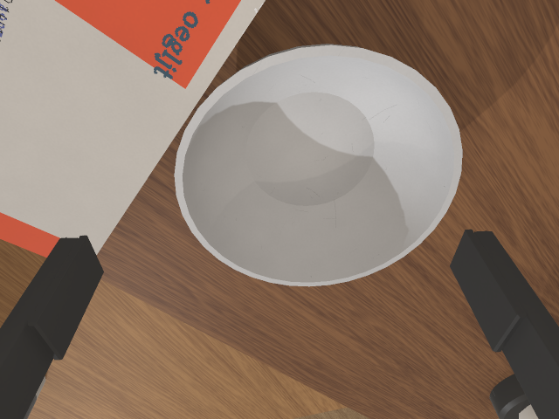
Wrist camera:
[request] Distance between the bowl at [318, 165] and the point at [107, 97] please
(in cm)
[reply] Estimated: 9.4 cm.
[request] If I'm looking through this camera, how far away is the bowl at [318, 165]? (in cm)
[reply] It's about 17.4 cm away.
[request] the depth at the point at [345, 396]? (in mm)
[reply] Depth: 331 mm.
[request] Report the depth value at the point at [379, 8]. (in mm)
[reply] It's roughly 137 mm from the lens.
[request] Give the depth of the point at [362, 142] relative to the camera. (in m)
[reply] Looks like 0.167 m.
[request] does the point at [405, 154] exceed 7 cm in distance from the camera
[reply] yes
